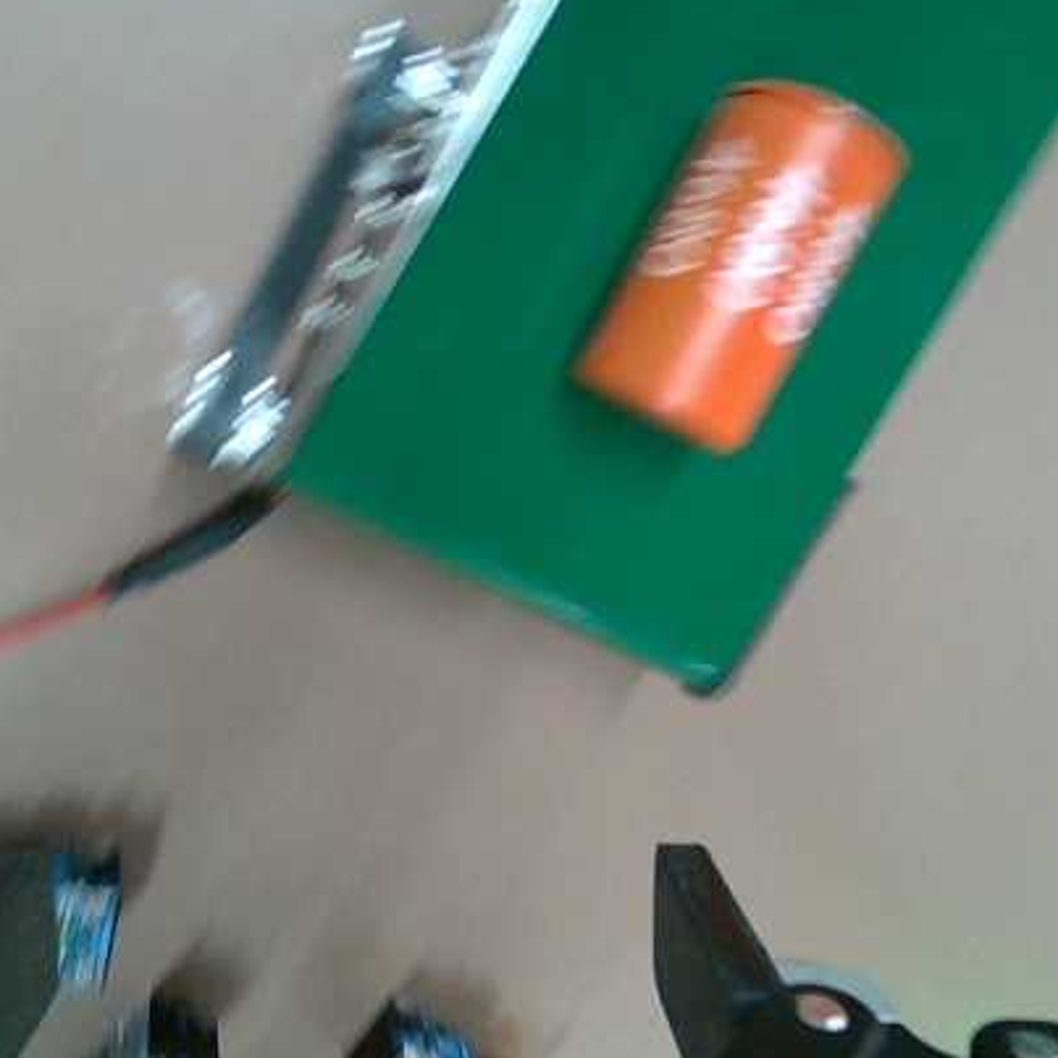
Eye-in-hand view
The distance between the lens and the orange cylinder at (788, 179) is 24.8 cm.
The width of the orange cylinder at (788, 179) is 5.0 cm.
